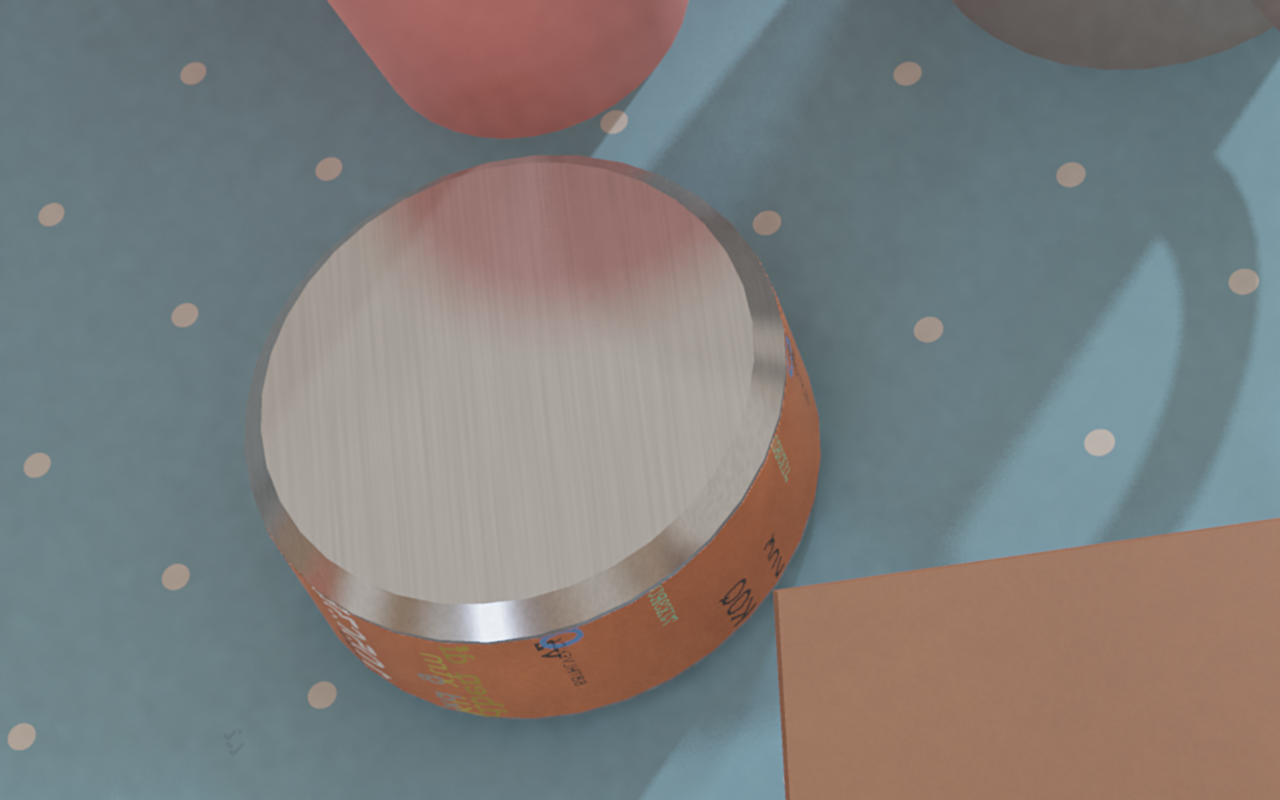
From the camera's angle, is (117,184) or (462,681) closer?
(462,681)

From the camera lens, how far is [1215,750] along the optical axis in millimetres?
513

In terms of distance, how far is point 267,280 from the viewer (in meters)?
0.65

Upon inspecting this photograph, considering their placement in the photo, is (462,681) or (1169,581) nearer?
(1169,581)

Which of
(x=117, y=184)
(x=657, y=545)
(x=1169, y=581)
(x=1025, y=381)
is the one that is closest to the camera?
(x=1169, y=581)

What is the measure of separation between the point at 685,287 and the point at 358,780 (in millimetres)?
91

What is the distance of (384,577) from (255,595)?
2.03 inches

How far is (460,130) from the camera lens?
2.145 ft

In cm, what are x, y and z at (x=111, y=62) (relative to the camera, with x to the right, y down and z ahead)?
(-9.3, -5.9, 68.1)

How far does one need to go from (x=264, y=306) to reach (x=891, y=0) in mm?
116

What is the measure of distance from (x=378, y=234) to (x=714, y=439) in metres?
0.07

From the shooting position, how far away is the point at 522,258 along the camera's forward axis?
596mm

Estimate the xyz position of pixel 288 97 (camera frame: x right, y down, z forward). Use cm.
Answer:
(-6.0, -5.2, 66.7)

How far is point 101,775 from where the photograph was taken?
608 mm

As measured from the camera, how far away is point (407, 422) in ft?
1.92

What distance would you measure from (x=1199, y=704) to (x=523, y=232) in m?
0.14

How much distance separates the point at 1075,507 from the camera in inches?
23.29

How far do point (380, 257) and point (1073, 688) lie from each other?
0.14 m

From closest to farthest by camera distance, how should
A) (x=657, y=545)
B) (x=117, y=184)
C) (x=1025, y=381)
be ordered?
(x=657, y=545) < (x=1025, y=381) < (x=117, y=184)

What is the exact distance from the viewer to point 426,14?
614mm

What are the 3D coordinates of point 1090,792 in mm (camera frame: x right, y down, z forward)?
(60, 52, 515)

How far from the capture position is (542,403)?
1.908ft
